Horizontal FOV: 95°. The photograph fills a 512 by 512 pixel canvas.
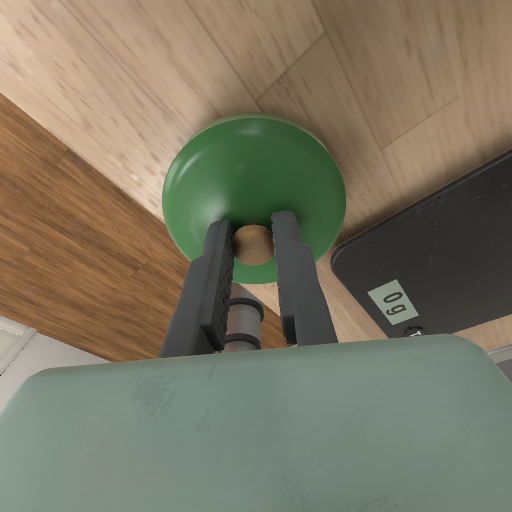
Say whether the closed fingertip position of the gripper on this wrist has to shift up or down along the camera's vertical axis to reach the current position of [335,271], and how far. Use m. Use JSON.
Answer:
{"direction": "down", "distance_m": 0.037}

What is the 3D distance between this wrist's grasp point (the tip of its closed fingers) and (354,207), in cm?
7.8

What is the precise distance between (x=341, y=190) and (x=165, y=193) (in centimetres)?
8.7

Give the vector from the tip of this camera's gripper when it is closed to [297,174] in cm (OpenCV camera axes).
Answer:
(2.0, -1.2, -2.7)

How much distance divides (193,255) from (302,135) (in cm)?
8.5

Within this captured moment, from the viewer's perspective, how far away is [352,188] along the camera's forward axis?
0.155m

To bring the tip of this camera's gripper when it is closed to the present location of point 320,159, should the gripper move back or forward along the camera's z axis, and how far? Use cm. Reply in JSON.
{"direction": "back", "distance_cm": 2.8}

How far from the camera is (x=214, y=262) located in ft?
0.294

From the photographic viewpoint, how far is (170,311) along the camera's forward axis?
169.4 cm

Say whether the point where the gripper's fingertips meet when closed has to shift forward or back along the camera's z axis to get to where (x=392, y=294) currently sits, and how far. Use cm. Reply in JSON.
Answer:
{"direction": "forward", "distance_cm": 6.2}

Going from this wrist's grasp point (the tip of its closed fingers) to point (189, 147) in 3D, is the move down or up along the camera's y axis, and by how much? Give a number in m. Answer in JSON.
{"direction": "up", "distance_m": 0.023}

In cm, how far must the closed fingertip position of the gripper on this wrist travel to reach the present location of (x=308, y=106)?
6.3

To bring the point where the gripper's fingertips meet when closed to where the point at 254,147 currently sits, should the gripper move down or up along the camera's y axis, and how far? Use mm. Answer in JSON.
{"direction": "up", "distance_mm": 21}

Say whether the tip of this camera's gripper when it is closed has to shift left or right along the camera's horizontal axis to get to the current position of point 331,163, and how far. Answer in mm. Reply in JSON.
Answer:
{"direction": "right", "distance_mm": 36}

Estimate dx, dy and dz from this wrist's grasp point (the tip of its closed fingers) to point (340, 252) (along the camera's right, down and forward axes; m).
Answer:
(0.062, 0.023, 0.034)

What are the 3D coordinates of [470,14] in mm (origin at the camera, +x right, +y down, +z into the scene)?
(96, -108, 104)

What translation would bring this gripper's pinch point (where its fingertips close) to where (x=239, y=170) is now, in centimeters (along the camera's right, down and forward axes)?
(-0.6, -1.3, -2.8)

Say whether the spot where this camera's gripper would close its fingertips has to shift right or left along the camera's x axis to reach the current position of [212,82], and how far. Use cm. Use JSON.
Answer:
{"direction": "left", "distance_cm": 2.1}

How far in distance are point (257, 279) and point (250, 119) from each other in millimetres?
89

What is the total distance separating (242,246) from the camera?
10.6cm
